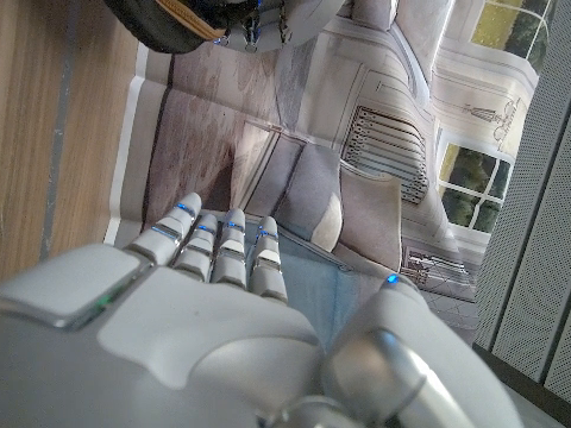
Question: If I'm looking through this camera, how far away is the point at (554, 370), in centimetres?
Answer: It's about 106.3 centimetres away.

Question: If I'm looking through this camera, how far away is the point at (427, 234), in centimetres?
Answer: It's about 59.9 centimetres away.

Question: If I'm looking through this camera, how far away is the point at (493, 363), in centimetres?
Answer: It's about 125.5 centimetres away.

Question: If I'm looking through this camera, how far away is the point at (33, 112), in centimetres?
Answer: It's about 22.3 centimetres away.

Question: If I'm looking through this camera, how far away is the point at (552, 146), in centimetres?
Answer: It's about 120.0 centimetres away.

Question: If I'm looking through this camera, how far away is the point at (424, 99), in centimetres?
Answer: It's about 58.3 centimetres away.

